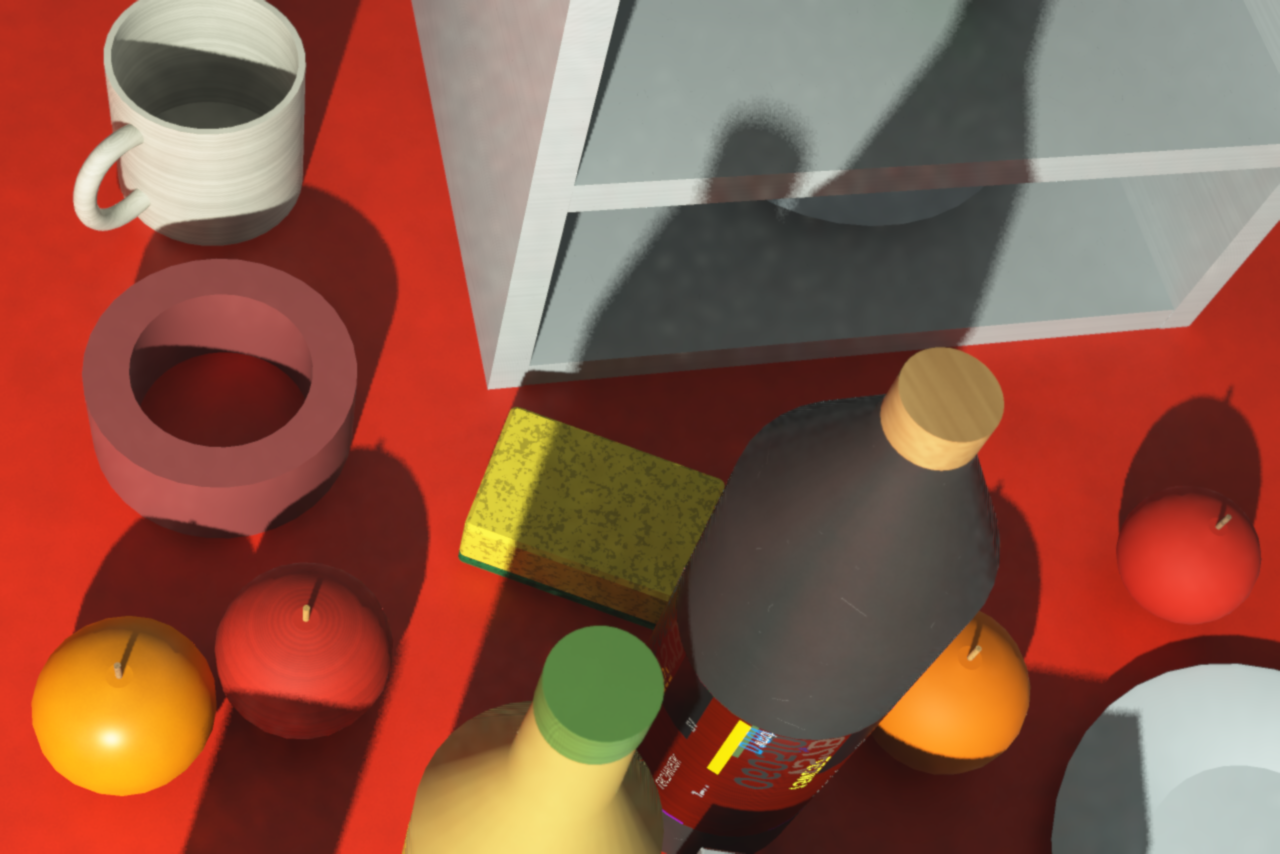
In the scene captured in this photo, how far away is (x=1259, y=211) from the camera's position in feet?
2.64

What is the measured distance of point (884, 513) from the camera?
18.96 inches

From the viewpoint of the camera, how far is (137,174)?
777mm

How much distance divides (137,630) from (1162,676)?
448 millimetres

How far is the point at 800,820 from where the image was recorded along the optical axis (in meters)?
0.72

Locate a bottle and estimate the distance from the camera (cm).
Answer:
[820, 597], 50.0 cm

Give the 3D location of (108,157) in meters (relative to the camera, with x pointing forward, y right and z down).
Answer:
(0.738, -0.231, -0.117)

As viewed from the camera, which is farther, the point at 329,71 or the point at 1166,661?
the point at 329,71

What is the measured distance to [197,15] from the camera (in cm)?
79.1

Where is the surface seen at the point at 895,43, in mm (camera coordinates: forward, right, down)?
(742, 112, -167)

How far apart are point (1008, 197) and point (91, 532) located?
1.603ft

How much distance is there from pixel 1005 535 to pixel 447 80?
1.137 feet

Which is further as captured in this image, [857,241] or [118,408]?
[857,241]

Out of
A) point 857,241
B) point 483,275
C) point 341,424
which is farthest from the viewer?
point 857,241

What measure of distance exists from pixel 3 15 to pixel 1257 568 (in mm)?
663

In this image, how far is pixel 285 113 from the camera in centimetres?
75.7

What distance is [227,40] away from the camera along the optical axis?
0.81 metres

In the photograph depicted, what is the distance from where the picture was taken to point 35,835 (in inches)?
26.05
